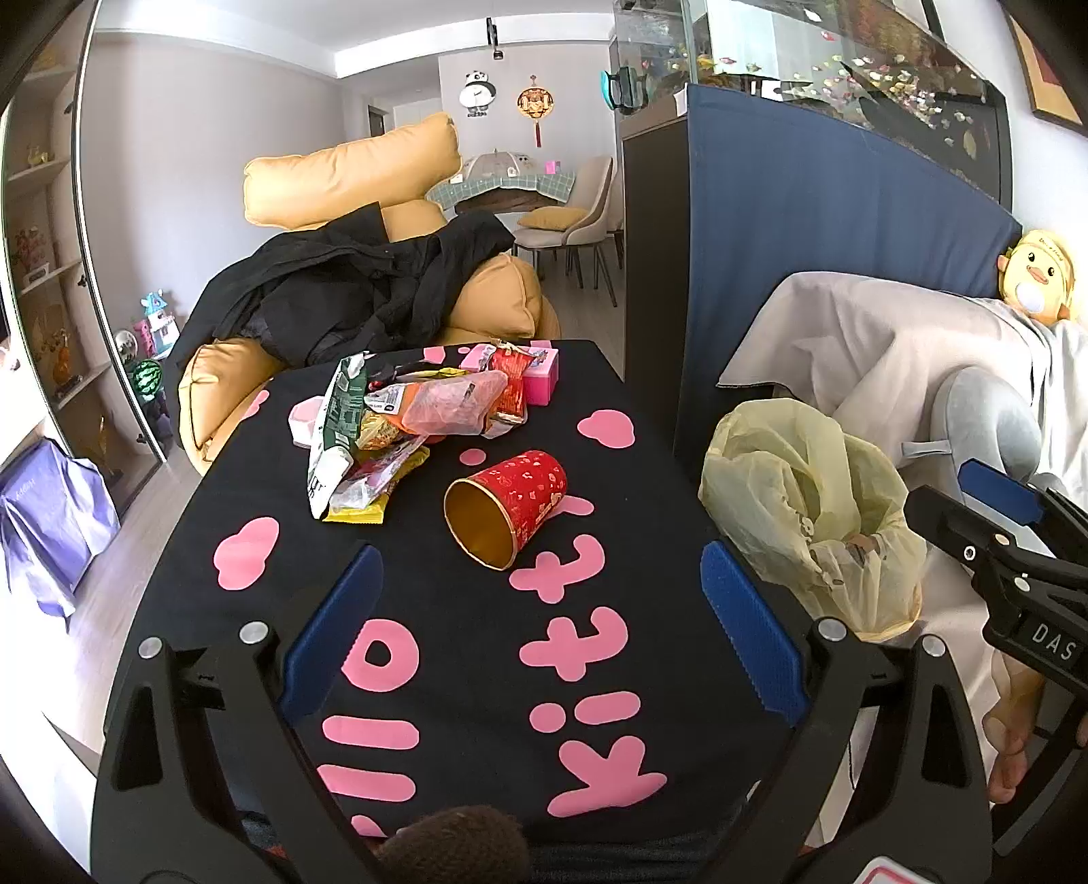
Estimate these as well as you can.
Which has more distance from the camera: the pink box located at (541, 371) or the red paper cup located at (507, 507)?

pink box

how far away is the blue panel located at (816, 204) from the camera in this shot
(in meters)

0.462

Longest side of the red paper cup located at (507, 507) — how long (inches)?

3.9

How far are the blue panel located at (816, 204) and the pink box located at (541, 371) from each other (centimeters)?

50.5

